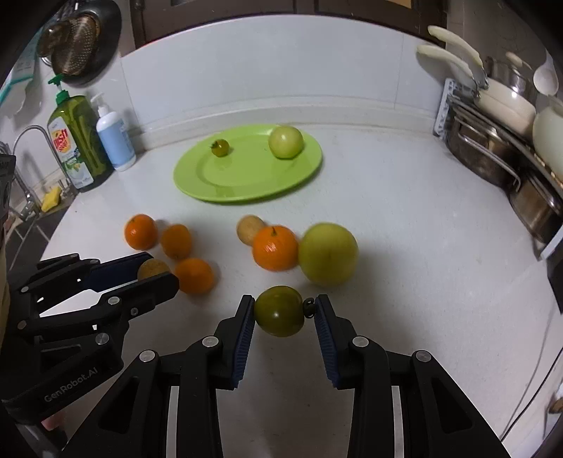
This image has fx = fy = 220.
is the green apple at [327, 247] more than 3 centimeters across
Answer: yes
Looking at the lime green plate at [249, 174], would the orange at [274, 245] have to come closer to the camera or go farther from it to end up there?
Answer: farther
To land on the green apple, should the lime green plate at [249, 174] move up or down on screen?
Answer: down
